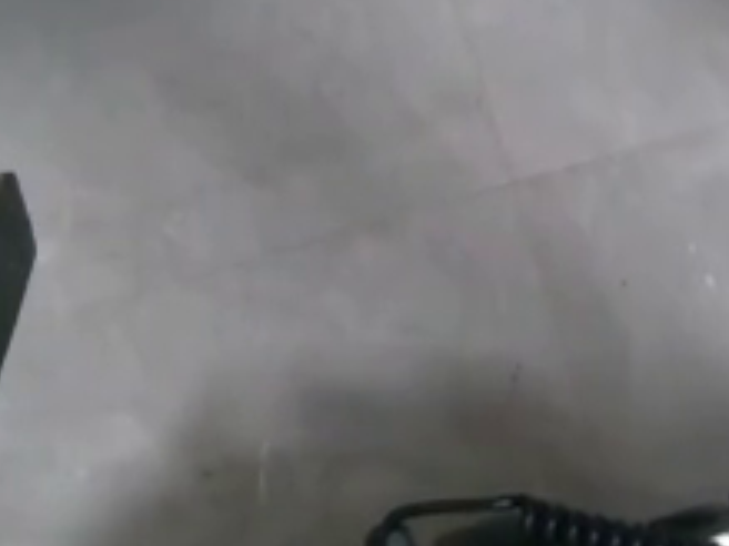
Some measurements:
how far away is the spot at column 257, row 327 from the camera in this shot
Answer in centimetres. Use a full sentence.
By my estimate, the spot at column 257, row 327 is 74.5 cm from the camera.
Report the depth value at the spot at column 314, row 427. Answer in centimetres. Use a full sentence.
In camera coordinates, the spot at column 314, row 427 has a depth of 74.6 cm.
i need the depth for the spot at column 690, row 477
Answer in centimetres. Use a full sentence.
From the viewpoint of this photo, the spot at column 690, row 477 is 77.7 cm away.
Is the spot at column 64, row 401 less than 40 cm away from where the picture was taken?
No
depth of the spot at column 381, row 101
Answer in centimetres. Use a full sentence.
The estimated depth of the spot at column 381, row 101 from the camera is 76.6 cm.
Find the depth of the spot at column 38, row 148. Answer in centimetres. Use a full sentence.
From the lens, the spot at column 38, row 148 is about 73.2 cm away.
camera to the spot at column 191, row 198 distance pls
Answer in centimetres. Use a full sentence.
The estimated depth of the spot at column 191, row 198 from the camera is 74.5 cm.
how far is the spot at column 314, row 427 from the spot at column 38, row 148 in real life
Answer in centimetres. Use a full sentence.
Measured point to point, the spot at column 38, row 148 and the spot at column 314, row 427 are 27.1 cm apart.
